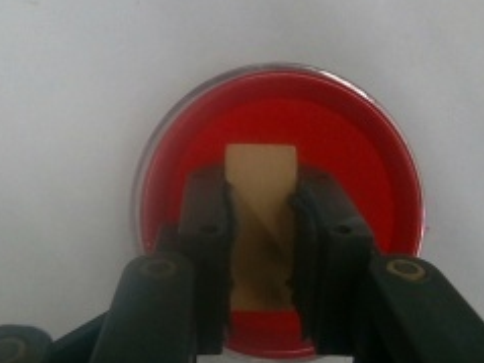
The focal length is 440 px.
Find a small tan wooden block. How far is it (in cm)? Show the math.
Location: (260, 165)
Opposite edges: (261, 144), (261, 309)
Size in the image = 309 - 144 = 165 px
Real size ≈ 3.5 cm
Depth = focal length × real size / size in the image = 440 × 3.5 / 165 = 9.3 cm
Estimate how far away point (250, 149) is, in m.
0.09
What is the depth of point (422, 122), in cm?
13.6
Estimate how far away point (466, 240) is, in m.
0.14
